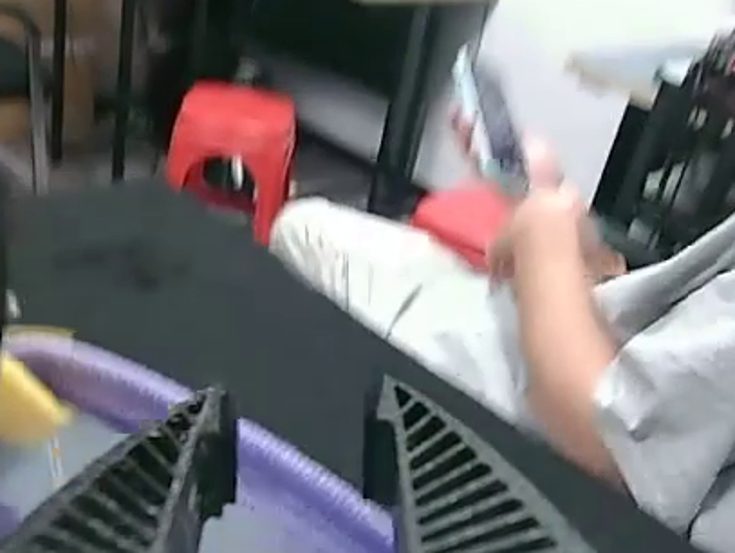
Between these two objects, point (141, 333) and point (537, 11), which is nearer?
point (141, 333)

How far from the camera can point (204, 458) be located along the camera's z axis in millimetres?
116

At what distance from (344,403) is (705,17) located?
1.757 metres

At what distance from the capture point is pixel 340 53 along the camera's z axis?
2.342 m

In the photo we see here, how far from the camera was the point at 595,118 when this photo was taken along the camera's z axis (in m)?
2.141

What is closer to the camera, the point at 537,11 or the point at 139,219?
the point at 139,219

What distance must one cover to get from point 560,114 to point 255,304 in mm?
1803

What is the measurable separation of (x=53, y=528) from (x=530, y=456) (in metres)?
0.407

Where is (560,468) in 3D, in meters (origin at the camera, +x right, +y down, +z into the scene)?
(0.107, 0.107, 0.467)

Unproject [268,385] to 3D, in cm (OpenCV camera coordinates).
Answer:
(-5.9, 6.5, 48.4)

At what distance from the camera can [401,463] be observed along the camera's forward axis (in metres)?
0.105

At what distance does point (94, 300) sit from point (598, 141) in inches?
72.27

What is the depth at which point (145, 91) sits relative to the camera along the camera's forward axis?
2344 mm

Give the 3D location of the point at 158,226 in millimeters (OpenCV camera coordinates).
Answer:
(-159, -38, 609)

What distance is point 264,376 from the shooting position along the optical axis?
48.9cm

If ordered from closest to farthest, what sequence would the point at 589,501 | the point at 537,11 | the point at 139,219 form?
1. the point at 589,501
2. the point at 139,219
3. the point at 537,11

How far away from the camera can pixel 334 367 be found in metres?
0.512

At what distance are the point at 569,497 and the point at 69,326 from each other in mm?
305

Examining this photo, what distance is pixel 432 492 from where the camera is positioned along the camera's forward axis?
100 mm

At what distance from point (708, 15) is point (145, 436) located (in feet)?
6.754

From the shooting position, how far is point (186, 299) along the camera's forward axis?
1.776 ft

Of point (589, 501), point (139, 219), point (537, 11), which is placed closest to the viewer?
point (589, 501)
